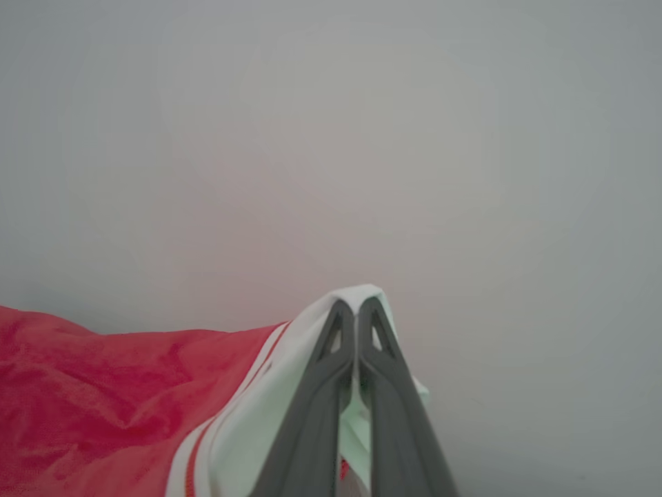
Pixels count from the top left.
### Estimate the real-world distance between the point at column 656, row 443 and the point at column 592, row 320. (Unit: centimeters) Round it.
Around 17 cm.

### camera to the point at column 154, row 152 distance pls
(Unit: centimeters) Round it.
Around 34 cm.

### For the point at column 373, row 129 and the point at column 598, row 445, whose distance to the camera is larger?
The point at column 598, row 445.

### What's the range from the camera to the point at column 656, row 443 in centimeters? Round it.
Around 33 cm.

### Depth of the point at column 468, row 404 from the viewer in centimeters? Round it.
Around 38 cm.

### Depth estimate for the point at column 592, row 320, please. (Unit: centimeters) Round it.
Around 31 cm.

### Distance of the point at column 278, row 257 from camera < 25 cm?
No.

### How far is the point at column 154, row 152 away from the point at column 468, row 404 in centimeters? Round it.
Around 42 cm.

